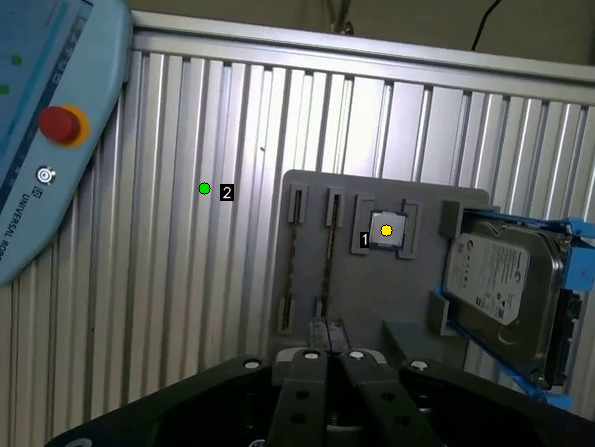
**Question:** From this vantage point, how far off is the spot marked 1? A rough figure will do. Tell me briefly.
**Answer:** Maybe 14in.

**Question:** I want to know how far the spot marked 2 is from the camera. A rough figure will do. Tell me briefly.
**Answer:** Around 14in.

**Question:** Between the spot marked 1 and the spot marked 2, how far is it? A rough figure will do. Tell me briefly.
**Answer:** Approximately 7in.

